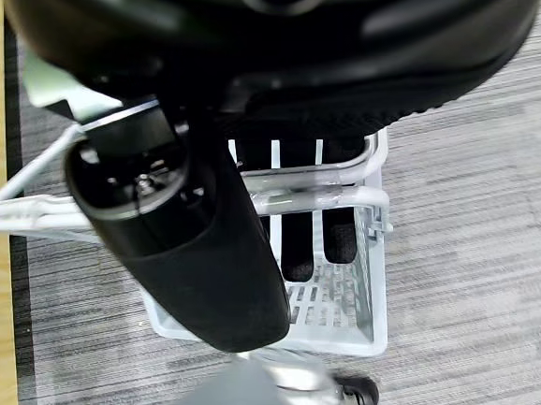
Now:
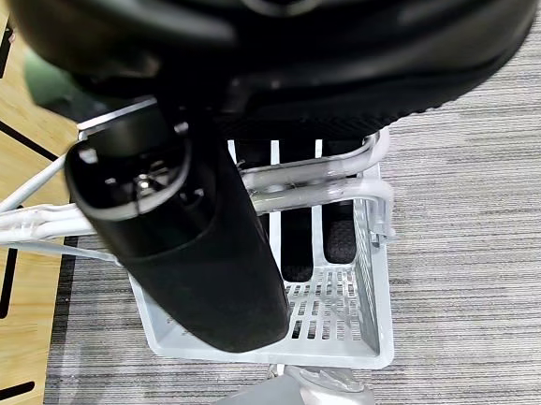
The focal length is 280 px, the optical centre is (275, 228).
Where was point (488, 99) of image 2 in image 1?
hidden
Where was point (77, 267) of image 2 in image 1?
[33, 297]
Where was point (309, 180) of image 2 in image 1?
moved
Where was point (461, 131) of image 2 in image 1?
hidden
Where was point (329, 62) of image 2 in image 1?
on the gripper
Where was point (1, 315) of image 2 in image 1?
out of view
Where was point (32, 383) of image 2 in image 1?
out of view
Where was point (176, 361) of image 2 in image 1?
[152, 373]
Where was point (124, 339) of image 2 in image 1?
[95, 361]
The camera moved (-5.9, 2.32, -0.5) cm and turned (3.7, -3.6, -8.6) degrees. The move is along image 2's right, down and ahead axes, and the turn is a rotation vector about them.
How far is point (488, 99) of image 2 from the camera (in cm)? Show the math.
Match in image 1: hidden, so can't triangulate
Depth by eye ~ 67.9 cm
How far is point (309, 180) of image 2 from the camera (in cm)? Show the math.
Match in image 1: it moved, so can't triangulate
Depth by eye ~ 12.1 cm
